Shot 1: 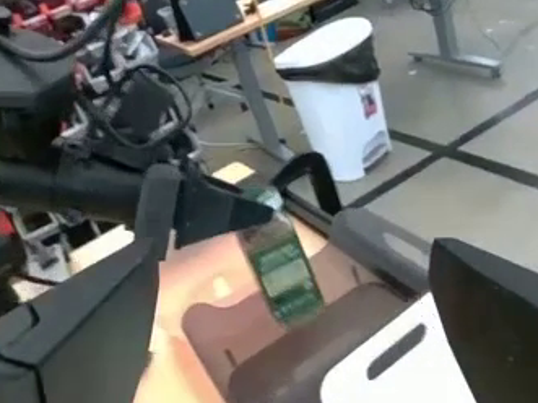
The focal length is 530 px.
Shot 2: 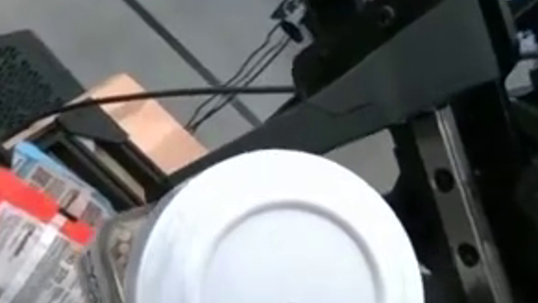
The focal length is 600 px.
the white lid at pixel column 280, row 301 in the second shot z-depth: 9 centimetres
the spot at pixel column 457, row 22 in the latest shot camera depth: 14 centimetres
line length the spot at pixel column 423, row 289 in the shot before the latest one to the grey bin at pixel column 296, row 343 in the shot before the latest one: 12 centimetres
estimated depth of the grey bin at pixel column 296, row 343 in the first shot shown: 49 centimetres
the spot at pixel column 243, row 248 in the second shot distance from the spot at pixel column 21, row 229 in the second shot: 31 centimetres
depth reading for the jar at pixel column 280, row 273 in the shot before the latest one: 41 centimetres
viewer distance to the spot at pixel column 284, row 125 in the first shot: 303 centimetres
